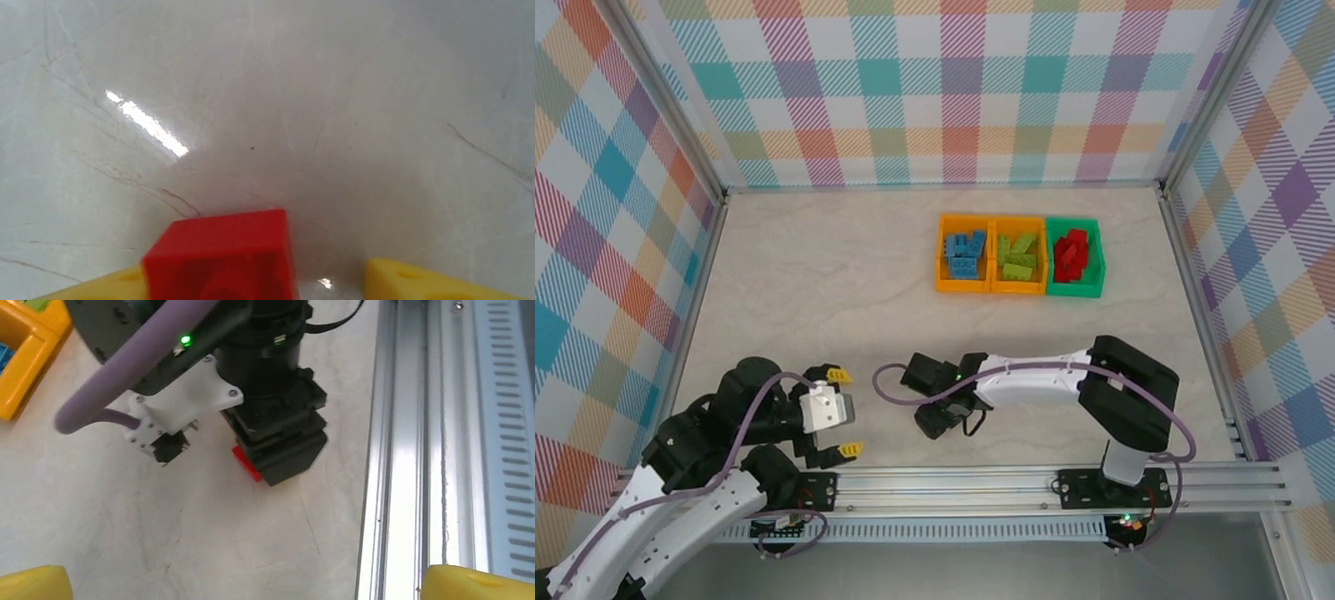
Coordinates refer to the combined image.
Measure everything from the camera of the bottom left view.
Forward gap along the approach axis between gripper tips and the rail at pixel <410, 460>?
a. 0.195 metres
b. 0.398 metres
a
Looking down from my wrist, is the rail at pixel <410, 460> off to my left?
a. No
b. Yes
a
